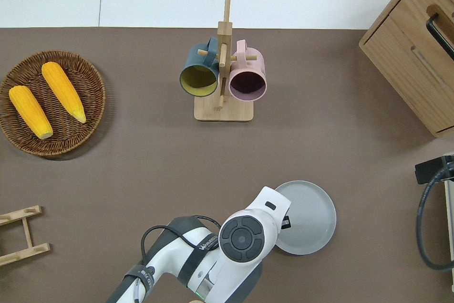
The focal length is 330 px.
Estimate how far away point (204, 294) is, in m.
0.531
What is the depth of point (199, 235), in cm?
56.3
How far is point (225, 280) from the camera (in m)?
0.513
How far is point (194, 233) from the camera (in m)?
0.563
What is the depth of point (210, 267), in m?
0.532
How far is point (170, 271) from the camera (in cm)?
55.8
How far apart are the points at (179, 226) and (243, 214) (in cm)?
12.0
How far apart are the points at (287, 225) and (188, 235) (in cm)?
27.4
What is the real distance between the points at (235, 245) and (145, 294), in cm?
15.2
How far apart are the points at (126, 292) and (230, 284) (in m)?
0.154
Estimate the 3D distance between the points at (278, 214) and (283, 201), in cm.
2.8
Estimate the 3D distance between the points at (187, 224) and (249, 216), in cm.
12.1
